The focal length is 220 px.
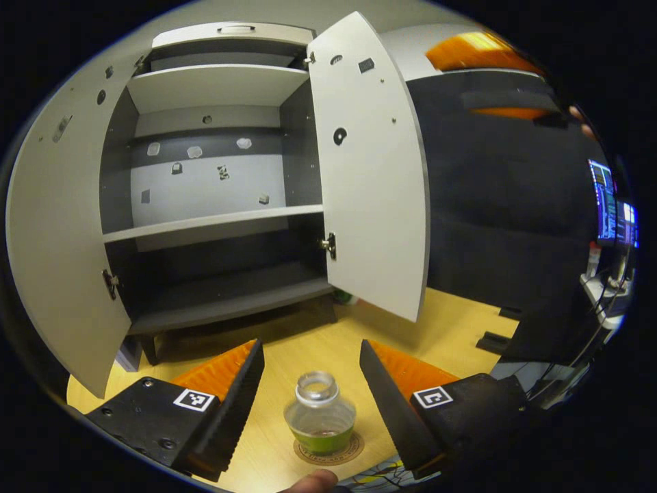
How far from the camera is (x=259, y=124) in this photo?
59.4 cm

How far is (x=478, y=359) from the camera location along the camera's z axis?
1.080 feet

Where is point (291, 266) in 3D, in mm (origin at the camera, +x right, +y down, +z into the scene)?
(-113, 68, 665)

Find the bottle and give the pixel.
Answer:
[320, 415]

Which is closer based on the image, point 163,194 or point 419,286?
point 419,286

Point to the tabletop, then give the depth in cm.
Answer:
(447, 329), 46.2 cm

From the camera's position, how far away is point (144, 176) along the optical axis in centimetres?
42.7

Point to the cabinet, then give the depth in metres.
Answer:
(215,206), 0.568 metres

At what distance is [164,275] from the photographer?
50.0 centimetres

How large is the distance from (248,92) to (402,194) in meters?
0.590

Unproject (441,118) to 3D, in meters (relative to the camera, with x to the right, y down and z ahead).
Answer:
(0.650, -0.806, 0.908)

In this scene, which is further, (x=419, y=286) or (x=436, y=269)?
(x=436, y=269)

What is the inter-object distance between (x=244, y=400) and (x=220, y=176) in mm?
645

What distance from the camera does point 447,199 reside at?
93.3 cm

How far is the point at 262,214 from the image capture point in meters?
0.388

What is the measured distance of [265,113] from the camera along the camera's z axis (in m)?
0.597

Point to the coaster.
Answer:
(331, 460)

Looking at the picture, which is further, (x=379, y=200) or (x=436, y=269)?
(x=436, y=269)

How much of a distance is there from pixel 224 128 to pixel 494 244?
1371 millimetres

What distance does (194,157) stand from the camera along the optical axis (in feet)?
1.658

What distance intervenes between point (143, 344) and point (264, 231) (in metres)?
0.493
